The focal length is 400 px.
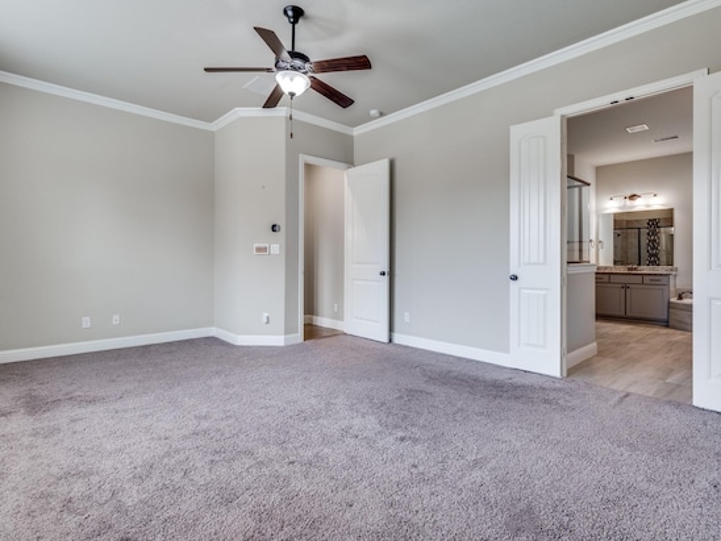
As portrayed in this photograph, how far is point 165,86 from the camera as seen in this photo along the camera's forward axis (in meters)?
4.26

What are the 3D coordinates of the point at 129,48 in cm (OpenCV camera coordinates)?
(-206, -198, 348)

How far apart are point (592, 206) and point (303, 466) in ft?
26.6

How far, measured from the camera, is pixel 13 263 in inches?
159

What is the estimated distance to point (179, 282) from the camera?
17.2 ft

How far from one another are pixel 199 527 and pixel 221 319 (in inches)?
158

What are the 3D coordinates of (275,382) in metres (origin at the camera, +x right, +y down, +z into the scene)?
(-0.76, 1.00, 3.53)

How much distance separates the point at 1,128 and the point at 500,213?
206 inches

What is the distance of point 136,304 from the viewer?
4.86m

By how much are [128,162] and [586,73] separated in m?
5.00

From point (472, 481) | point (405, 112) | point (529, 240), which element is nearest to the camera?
point (472, 481)

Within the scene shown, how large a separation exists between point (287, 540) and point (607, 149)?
7.57m

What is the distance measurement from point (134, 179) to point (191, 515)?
4358mm

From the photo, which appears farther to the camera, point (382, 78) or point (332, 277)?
point (332, 277)

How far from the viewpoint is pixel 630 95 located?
333 cm

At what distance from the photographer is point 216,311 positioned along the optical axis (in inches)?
218

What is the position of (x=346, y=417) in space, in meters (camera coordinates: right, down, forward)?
(-0.10, 1.02, 2.75)

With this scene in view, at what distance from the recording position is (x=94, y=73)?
394 cm

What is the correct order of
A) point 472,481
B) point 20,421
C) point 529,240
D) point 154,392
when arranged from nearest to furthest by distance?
point 472,481
point 20,421
point 154,392
point 529,240

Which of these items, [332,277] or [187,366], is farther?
[332,277]

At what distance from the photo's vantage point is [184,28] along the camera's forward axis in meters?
3.20

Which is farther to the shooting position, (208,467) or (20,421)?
(20,421)

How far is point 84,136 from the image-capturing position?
14.6 feet
